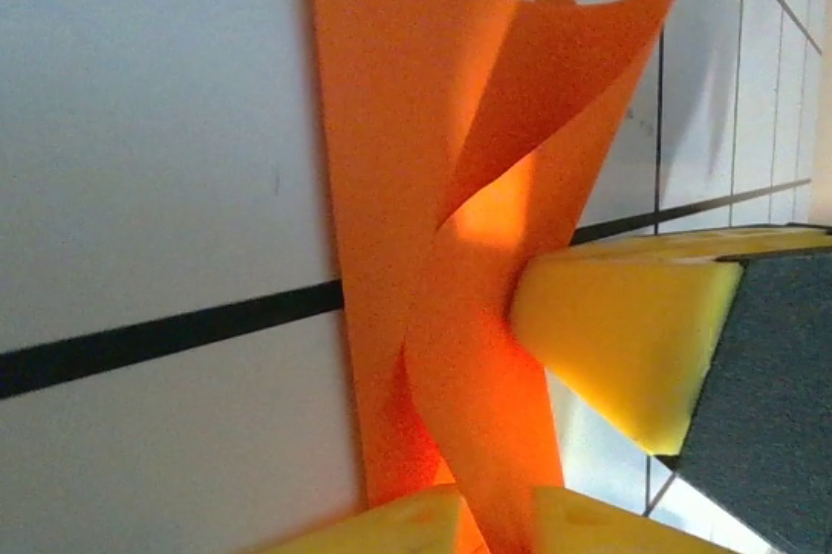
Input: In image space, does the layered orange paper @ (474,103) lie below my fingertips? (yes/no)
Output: No
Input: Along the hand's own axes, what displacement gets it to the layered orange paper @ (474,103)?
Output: Left: 0.1 inches, up: 2.2 inches and forward: 1.4 inches
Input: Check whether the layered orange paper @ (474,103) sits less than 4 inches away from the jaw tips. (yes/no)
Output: Yes
